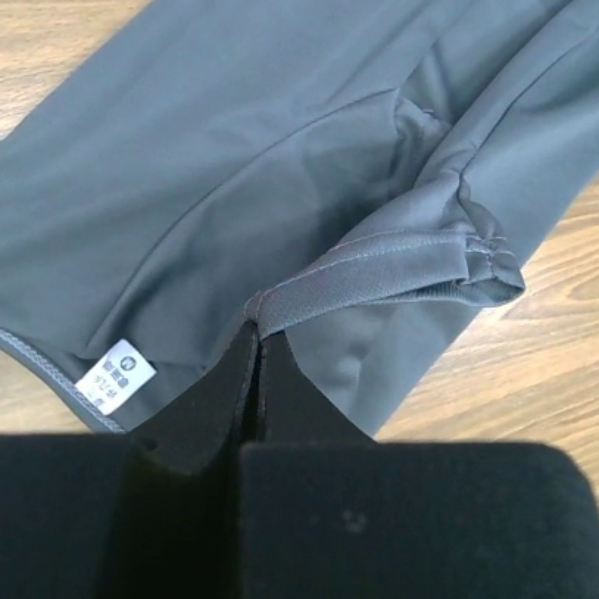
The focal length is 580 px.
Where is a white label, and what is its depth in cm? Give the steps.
Position in the image: (121, 373)
Edges: (89, 401), (140, 354)
Size in pixels = sqrt((140 - 89)**2 + (401 - 354)**2) = 69 px
Physical size ~ 3.0 cm
Depth = focal length * physical size / size in pixels = 580 * 3.0 / 69 = 25.2 cm
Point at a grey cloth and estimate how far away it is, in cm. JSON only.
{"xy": [327, 144], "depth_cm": 27.5}
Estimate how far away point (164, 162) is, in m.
0.255
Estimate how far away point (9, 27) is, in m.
0.238
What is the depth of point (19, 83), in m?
0.241
